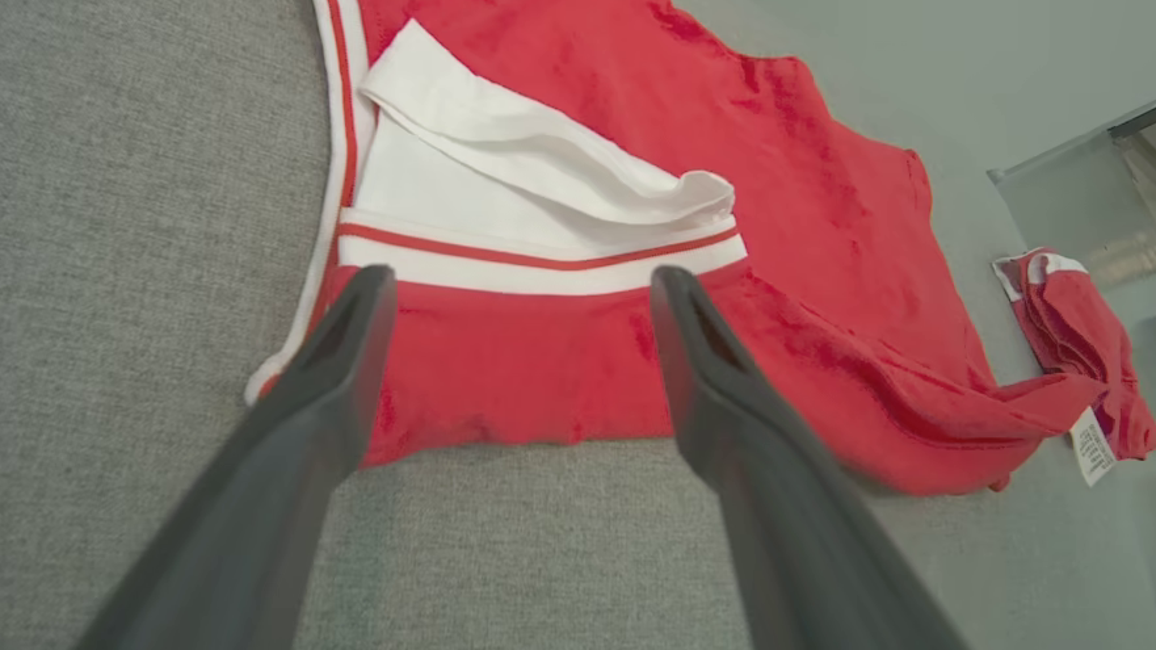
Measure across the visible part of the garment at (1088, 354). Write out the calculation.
Physical span ~ 17.5 cm
Edges: (1023, 255), (1152, 451)
Span in the image = sqrt((1152 - 1023)**2 + (451 - 255)**2) = 235 px
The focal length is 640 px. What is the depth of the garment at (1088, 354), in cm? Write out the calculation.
Distance = focal length * physical span / span in the image = 640 * 17.5 / 235 = 47.7 cm
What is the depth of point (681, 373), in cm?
8.8
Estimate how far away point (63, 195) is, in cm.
15.7
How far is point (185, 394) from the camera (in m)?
0.157
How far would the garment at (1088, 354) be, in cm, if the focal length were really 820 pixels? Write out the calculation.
Distance = focal length * physical span / span in the image = 820 * 17.5 / 235 = 61.1 cm
